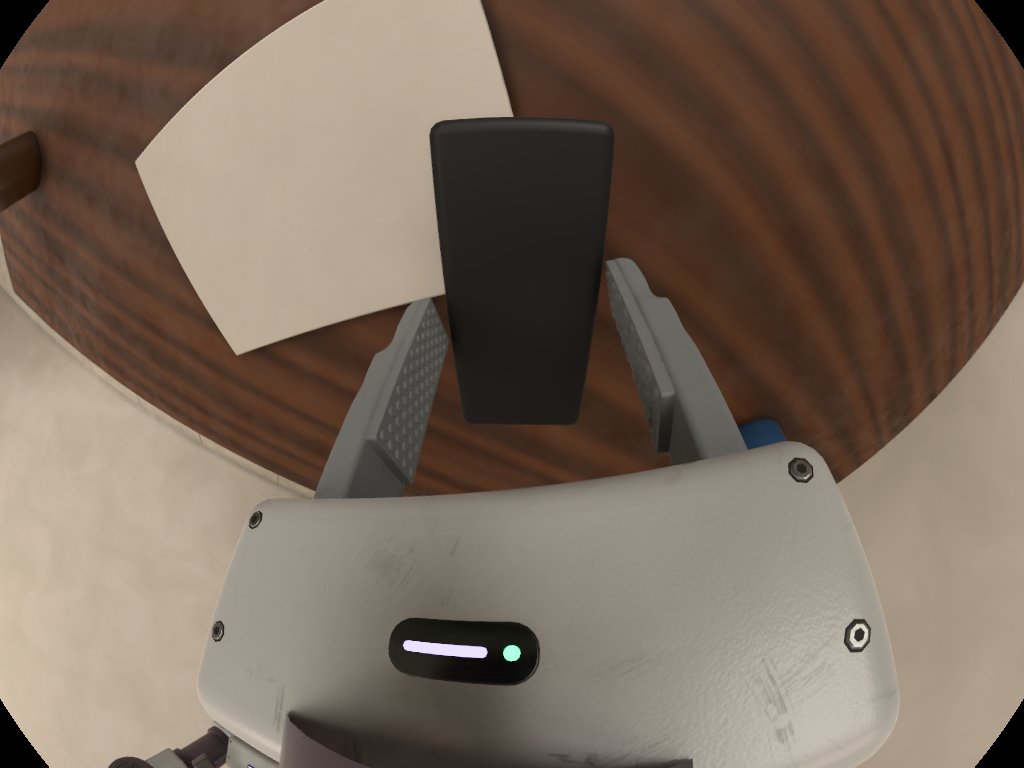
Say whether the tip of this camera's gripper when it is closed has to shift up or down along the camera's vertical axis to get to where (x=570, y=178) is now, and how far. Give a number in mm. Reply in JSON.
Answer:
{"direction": "up", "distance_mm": 29}

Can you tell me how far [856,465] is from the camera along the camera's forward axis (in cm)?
34.4

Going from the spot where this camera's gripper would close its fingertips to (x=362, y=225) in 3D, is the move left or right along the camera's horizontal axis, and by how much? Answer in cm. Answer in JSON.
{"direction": "left", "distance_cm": 8.7}

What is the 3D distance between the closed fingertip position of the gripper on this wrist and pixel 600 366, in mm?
124

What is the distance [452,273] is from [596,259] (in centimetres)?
5.2

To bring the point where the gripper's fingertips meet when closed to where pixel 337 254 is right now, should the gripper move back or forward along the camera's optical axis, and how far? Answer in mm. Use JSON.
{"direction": "forward", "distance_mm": 47}

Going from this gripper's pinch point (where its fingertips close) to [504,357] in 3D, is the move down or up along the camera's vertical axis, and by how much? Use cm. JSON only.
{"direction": "down", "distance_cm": 2.5}

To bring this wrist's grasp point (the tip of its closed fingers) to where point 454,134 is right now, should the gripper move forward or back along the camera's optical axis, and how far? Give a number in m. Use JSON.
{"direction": "back", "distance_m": 0.049}

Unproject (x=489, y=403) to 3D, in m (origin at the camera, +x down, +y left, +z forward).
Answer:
(0.009, 0.011, 0.171)

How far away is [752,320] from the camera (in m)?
0.214

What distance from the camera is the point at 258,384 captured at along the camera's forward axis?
27.5 cm

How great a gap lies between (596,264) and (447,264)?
5.3 centimetres

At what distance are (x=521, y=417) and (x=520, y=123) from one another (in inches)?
5.08

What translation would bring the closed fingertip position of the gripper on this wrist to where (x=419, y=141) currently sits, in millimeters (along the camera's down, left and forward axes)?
(-84, 50, 5)

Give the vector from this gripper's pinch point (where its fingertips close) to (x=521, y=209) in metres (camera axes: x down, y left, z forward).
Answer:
(-0.021, 0.001, -0.032)

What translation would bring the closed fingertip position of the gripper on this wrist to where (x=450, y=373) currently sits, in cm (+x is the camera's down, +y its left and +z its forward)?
(2.8, 4.8, 11.7)

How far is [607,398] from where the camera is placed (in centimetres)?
26.9

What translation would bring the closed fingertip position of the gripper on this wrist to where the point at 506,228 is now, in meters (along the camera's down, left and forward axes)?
(-0.016, 0.006, -0.027)

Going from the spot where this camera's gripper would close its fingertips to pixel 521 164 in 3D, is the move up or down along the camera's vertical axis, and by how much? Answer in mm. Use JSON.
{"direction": "up", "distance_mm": 33}

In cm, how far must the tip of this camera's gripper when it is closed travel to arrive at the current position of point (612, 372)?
13.2
